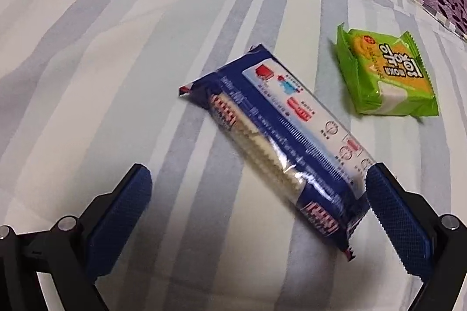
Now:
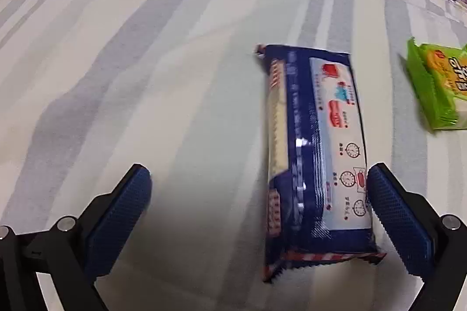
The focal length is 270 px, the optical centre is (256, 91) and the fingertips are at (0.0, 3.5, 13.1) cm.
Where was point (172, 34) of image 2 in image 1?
[109, 16]
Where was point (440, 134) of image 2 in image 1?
[367, 119]
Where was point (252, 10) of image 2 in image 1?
out of view
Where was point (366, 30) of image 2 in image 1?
[297, 16]
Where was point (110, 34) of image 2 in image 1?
[56, 17]
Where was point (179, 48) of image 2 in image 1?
[113, 29]
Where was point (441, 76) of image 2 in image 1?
[367, 60]
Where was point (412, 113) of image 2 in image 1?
[336, 96]
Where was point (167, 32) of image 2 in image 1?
[105, 14]
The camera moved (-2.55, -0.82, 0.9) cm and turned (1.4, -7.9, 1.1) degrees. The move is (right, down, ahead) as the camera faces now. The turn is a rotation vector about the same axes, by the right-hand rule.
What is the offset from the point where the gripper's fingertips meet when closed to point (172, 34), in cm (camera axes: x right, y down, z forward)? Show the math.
Same point in image 1: (109, 16)
Lens distortion: too large to triangulate
Depth ≈ 16.7 cm
Right of the camera ≈ -5.4 cm
Down from the camera ≈ -3.7 cm
Offset = (right, down, depth) - fingertips = (-5.4, -3.7, 16.7) - (0.0, 3.5, 13.1) = (-5.4, -7.2, 3.6) cm
If I closed now, would that point be between the fingertips? no
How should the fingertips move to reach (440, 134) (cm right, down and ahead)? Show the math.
Same point in image 1: (367, 119)
Lens distortion: too large to triangulate
Depth ≈ 14.6 cm
Right of the camera ≈ 12.1 cm
Down from the camera ≈ 2.8 cm
Offset = (right, down, depth) - fingertips = (12.1, 2.8, 14.6) - (0.0, 3.5, 13.1) = (12.1, -0.7, 1.5) cm
If I closed now, would that point be between the fingertips? no
